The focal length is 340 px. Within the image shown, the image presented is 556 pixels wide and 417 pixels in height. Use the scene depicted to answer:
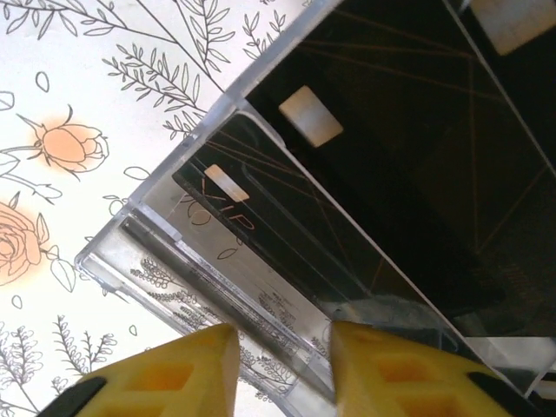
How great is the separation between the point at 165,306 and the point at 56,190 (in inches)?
2.15

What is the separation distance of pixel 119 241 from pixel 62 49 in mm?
65

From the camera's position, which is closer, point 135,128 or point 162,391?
point 162,391

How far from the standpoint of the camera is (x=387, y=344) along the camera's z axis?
7.5cm

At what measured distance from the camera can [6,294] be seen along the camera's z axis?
109mm

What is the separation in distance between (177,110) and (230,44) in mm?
32

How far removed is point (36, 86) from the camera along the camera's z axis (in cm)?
10.7

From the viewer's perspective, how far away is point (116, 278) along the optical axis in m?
0.119

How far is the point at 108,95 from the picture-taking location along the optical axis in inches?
4.46

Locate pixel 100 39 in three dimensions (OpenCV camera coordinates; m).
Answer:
(-0.060, -0.056, 0.111)

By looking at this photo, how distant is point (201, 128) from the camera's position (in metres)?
0.124

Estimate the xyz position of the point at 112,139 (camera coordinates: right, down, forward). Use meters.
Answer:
(-0.057, -0.023, 0.115)

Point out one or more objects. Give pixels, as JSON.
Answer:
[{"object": "clear plastic tray", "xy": [166, 252]}, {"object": "black credit cards", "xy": [391, 174]}]

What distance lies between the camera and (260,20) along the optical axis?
0.417 ft

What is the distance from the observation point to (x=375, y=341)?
0.251 feet

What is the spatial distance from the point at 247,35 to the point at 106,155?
0.067 m

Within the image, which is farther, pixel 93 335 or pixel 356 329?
pixel 93 335
